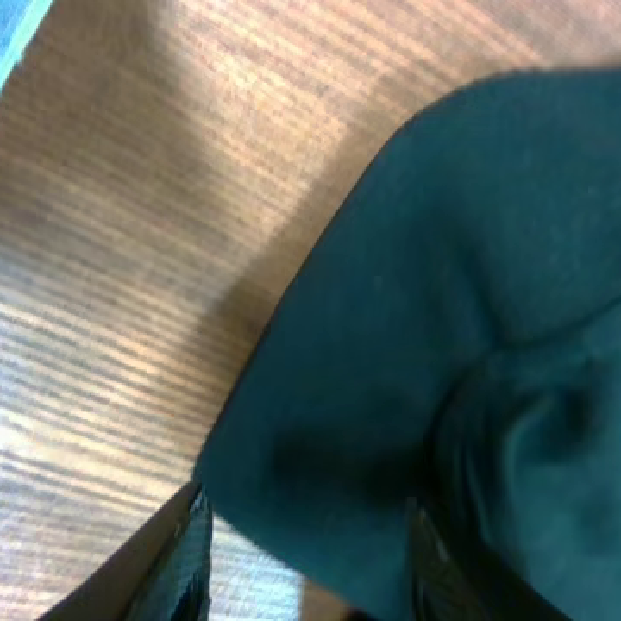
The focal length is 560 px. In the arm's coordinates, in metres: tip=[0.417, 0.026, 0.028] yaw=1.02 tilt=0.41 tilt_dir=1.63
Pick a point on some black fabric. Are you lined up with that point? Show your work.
Black fabric: pixel (571, 309)
Going straight down, the gripper lands at: (251, 418)
Error right in the image ≈ 0.092 m
Error up in the image ≈ 0.021 m
Image right, in the arm's axes = (cos(yaw), sin(yaw)) = (cos(1.02), sin(1.02)) = (0.523, 0.852)
Image up, in the arm's axes = (-sin(yaw), cos(yaw)) = (-0.852, 0.523)
Move = error right × image right + error up × image up = 0.092 × (0.523, 0.852) + 0.021 × (-0.852, 0.523) = (0.030, 0.089) m
Goal = tip + move = (0.417, 0.026) + (0.030, 0.089) = (0.447, 0.115) m
Distance to move = √(0.030² + 0.089²) = 0.094 m
Lined up (within 0.02 m)? 0.094 ≥ 0.02, so no
